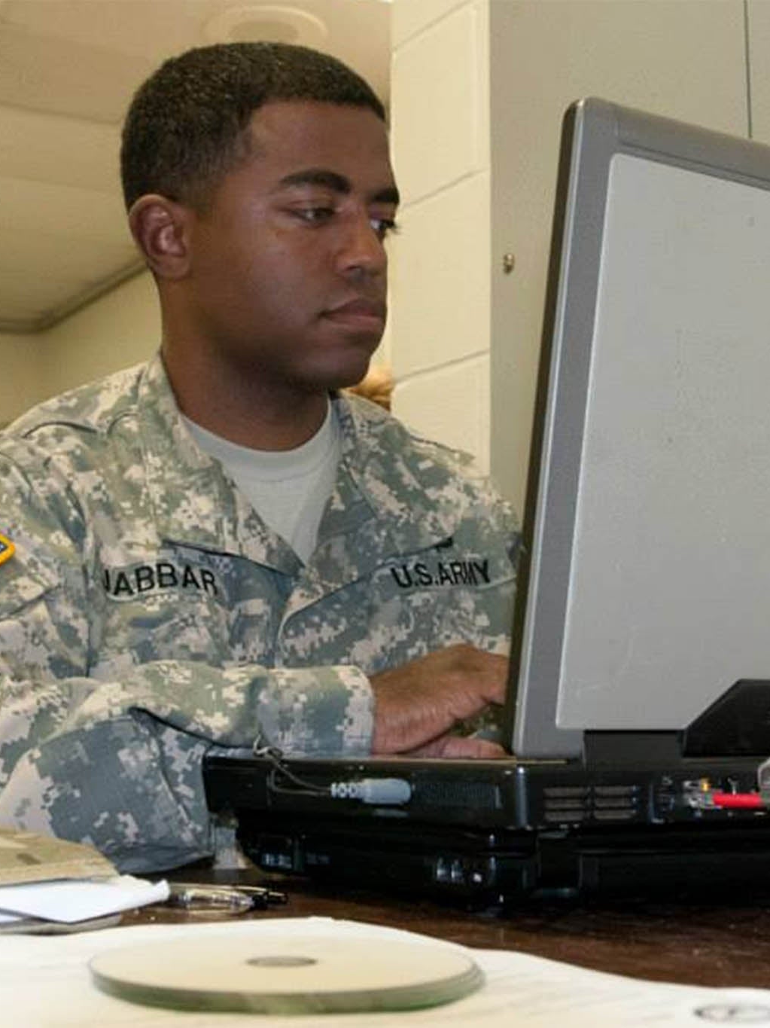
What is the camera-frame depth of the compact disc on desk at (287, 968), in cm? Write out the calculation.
Edges: (90, 973), (484, 973)
True span across the line of sight ≈ 12.1 cm
Apparent span = 484 − 90 = 394 px
Focal length ≈ 1580 px
Distance from the camera = focal length × true span / apparent span = 1580 × 12.1 / 394 = 48.5 cm
